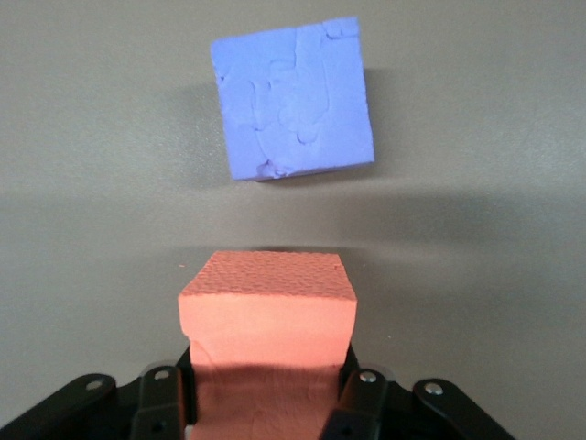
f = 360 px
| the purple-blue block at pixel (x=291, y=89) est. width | 60 millimetres |
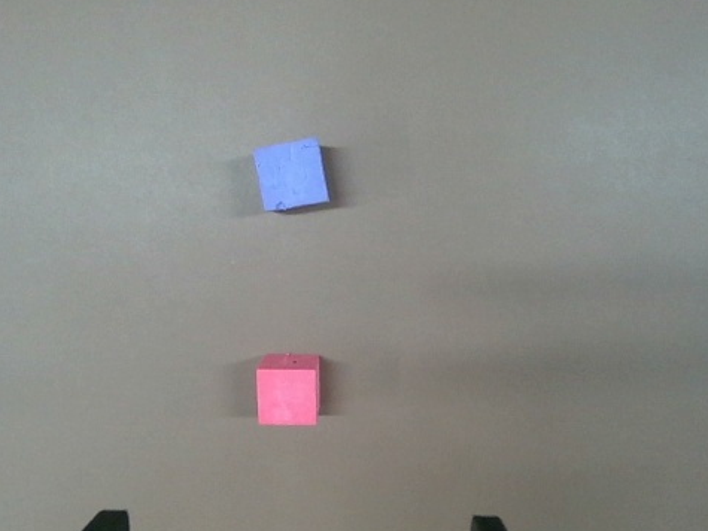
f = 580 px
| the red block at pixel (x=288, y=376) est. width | 63 millimetres |
